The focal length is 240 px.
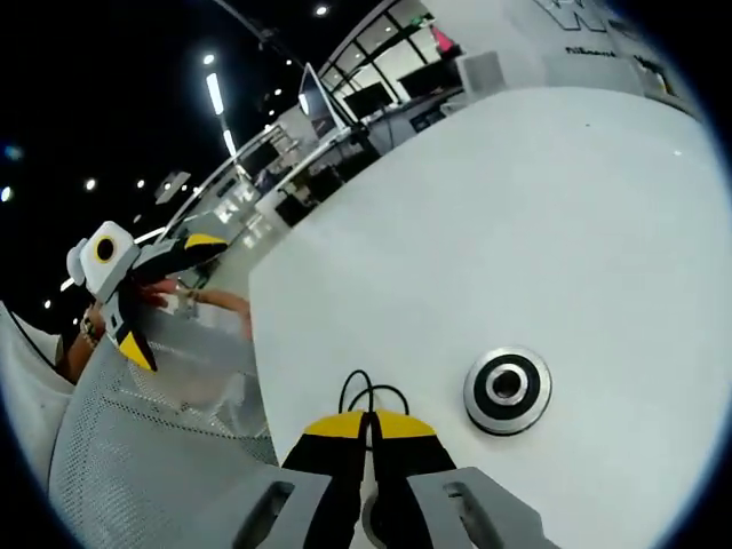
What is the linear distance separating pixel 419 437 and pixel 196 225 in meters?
5.23

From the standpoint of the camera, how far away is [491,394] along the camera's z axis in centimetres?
8.8

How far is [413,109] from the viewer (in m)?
1.60

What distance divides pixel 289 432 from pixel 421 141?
628 mm

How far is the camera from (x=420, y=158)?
1.351 ft

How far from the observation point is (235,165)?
141.59 inches

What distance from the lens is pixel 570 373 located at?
0.09 meters

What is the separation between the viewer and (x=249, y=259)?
387.5 centimetres

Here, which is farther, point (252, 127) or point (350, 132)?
point (252, 127)

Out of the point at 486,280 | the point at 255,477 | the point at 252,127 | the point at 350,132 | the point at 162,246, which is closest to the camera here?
the point at 255,477

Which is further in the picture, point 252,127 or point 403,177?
point 252,127

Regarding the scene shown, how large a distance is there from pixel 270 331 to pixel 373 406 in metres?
0.18

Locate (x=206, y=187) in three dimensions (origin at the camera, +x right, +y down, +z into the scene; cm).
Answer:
(-312.3, -198.1, 355.8)

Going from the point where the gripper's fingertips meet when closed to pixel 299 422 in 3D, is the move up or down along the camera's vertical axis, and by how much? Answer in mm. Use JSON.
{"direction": "down", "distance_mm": 39}

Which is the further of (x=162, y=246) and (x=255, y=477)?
(x=162, y=246)

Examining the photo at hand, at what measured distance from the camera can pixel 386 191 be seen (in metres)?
0.37

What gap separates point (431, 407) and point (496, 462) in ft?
0.16

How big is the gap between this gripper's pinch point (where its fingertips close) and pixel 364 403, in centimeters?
2.3

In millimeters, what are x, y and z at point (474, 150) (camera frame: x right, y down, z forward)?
(170, -227, 318)

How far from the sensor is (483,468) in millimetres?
82

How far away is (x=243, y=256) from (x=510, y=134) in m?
4.35

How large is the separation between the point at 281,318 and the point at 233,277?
4.19 m

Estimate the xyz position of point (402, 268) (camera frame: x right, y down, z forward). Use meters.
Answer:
(0.030, -0.020, 0.217)

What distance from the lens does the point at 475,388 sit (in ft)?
0.31

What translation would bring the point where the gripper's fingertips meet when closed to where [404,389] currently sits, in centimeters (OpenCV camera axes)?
(1.7, -0.2, 1.1)

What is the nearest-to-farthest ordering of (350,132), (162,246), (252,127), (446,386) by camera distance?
1. (446,386)
2. (162,246)
3. (350,132)
4. (252,127)

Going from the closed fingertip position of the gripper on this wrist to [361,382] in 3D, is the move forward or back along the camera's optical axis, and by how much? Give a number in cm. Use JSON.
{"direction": "forward", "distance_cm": 3.1}
